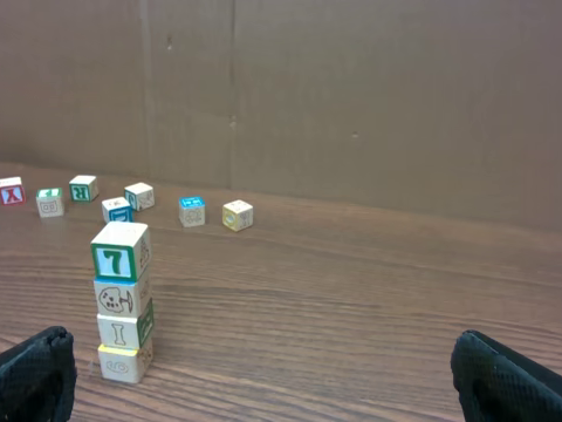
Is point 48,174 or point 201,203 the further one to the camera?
point 48,174

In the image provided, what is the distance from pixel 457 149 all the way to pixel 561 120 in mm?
139

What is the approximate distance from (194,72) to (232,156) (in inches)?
5.67

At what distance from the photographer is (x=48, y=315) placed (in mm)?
350

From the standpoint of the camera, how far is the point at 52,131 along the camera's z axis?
0.67 metres

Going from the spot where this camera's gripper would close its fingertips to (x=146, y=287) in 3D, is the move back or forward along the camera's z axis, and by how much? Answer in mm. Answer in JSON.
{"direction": "forward", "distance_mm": 187}

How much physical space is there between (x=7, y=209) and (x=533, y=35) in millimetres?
759

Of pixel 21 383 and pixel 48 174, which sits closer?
pixel 21 383

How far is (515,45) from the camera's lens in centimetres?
51.0

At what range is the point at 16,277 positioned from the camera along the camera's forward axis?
39.7 cm

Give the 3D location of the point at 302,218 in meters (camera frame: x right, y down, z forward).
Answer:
(0.032, 0.011, 0.575)

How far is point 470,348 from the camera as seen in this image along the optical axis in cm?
8.9

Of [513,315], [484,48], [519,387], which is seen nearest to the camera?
[519,387]

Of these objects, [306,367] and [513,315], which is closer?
[306,367]

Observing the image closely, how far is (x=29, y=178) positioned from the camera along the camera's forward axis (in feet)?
2.09

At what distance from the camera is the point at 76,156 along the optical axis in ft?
2.24

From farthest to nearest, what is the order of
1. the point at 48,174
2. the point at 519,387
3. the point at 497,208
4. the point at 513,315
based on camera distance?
the point at 48,174, the point at 497,208, the point at 513,315, the point at 519,387

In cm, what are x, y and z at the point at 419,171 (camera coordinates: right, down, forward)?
(21.7, -6.2, 60.0)

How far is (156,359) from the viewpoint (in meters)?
0.32

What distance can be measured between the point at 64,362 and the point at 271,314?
0.30m

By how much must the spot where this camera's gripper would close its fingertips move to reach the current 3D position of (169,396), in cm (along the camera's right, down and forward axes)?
(-8.3, 10.7, 19.2)

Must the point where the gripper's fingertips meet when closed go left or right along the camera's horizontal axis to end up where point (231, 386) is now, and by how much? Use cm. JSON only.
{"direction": "left", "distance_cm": 3.7}

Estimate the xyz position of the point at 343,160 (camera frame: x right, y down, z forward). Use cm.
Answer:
(10.0, -8.1, 60.9)

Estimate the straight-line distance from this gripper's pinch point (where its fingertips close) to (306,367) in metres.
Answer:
0.25

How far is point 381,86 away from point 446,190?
19.6cm

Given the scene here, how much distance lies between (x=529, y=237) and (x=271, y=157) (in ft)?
1.36

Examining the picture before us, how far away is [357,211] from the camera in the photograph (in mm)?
612
